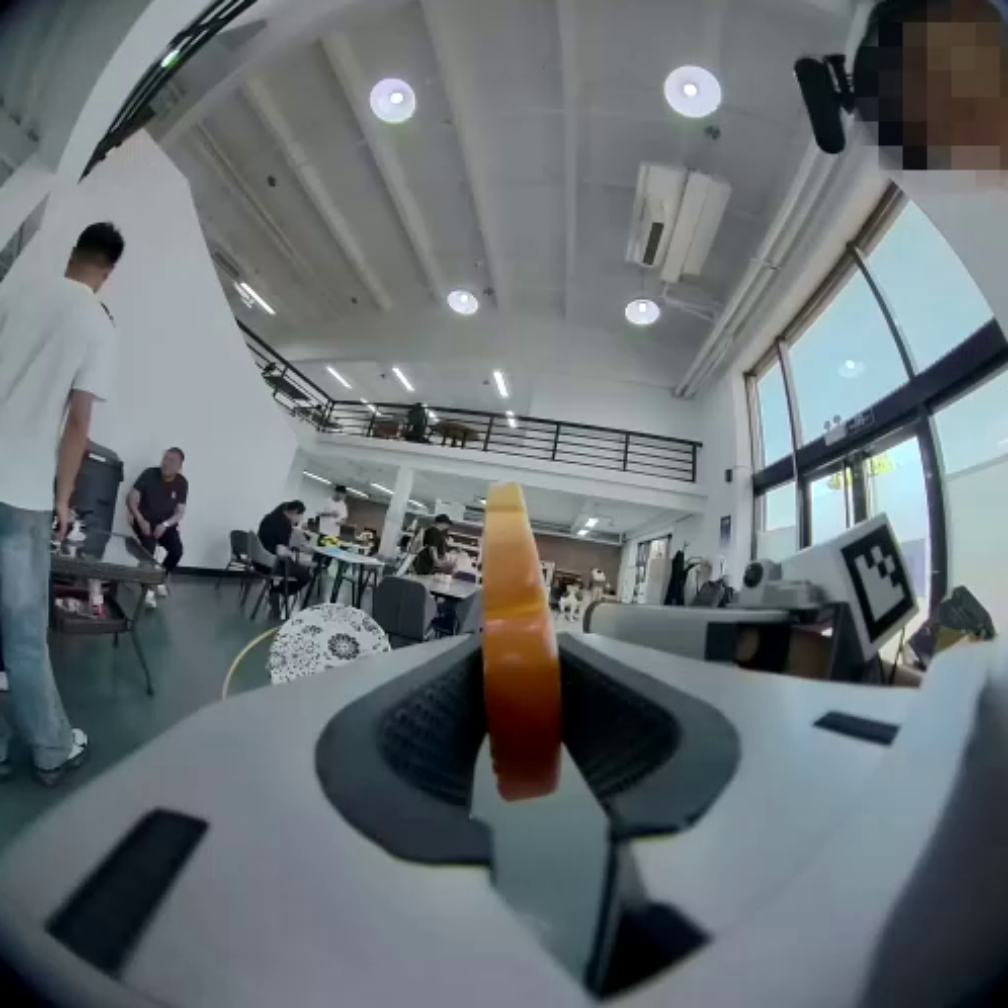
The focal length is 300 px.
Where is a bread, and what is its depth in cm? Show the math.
Pixel: (519, 650)
Edges: (481, 642), (556, 638)
Span in pixels = sqrt((556 - 481)^2 + (642 - 638)^2) = 75 px
True span ≈ 2.2 cm
Depth = focal length * true span / span in pixels = 300 * 2.2 / 75 = 8.8 cm
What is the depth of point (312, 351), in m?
5.679
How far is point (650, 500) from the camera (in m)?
4.860
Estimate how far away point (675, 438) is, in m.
5.169
